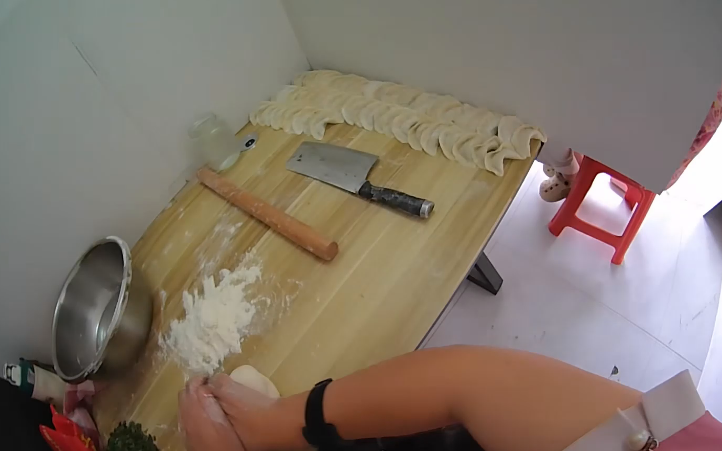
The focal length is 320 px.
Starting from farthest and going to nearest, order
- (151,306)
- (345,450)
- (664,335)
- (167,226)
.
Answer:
(664,335) → (167,226) → (151,306) → (345,450)

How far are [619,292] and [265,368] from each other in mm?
1214

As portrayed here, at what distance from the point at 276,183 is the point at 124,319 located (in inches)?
14.64

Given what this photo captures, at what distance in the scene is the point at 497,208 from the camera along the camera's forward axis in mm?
437

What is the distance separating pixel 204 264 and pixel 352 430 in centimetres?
39.2

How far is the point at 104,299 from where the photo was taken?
1.647ft

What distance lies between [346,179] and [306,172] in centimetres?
8.6

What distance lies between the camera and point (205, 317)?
16.99 inches

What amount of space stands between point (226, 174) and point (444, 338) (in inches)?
32.73

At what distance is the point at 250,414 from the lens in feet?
0.976

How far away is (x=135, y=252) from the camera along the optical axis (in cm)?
58.3

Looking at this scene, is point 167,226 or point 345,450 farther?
point 167,226

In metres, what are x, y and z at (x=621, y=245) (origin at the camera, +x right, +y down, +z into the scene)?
(0.924, 0.054, 0.872)

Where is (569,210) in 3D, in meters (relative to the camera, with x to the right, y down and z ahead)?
(0.737, -0.066, 0.972)

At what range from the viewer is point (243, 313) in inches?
17.33

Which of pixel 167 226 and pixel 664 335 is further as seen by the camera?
pixel 664 335

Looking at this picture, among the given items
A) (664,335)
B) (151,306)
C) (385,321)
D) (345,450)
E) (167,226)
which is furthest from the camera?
(664,335)

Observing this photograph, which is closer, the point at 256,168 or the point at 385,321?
the point at 385,321

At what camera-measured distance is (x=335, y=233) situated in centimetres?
47.4

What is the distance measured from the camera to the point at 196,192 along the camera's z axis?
627mm

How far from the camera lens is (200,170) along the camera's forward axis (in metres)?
0.622

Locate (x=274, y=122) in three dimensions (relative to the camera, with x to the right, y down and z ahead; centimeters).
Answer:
(-18.8, -22.5, 66.1)

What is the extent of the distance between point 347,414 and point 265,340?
0.201 metres
